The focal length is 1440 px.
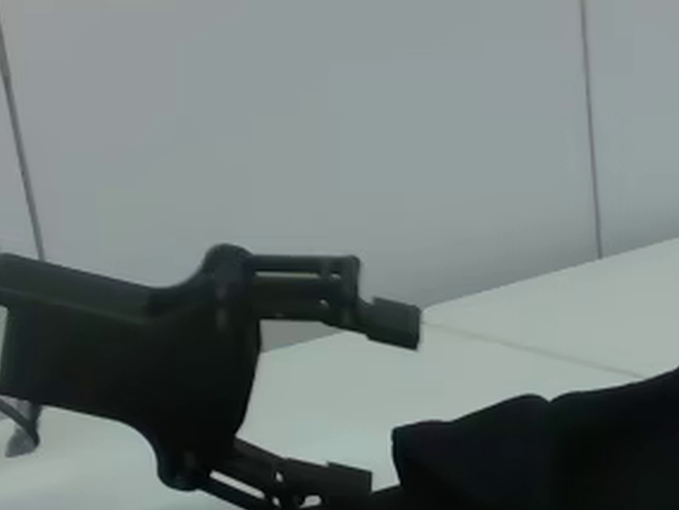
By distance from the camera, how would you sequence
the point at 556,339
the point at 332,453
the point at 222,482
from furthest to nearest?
the point at 556,339 > the point at 332,453 > the point at 222,482

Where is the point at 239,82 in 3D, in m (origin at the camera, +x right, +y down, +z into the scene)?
(-0.063, -0.108, 0.922)

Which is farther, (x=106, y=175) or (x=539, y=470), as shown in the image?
(x=106, y=175)

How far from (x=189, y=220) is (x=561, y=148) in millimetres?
279

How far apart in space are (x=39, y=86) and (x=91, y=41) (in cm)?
4.2

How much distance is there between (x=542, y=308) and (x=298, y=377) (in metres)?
0.173

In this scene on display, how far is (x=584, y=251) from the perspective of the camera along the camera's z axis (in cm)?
104.9

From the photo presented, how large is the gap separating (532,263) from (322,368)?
257mm

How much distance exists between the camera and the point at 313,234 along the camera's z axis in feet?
3.140

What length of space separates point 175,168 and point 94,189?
0.053m

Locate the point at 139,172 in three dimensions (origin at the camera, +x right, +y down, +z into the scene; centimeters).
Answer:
(-12.4, -5.0, 90.2)

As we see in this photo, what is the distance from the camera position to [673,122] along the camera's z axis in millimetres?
1065

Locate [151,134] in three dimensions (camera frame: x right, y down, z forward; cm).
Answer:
(-11.6, -7.4, 90.3)

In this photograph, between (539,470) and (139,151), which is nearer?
(539,470)

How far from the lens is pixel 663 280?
3.037 ft

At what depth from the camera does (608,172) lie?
3.439 feet

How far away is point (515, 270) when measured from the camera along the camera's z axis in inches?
40.40

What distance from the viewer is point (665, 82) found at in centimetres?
105.7

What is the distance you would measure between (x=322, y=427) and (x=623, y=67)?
17.34 inches

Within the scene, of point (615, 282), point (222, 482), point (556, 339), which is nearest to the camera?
point (222, 482)

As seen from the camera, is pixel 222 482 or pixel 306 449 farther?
pixel 306 449

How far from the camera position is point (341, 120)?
954mm

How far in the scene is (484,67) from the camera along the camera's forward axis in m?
0.994
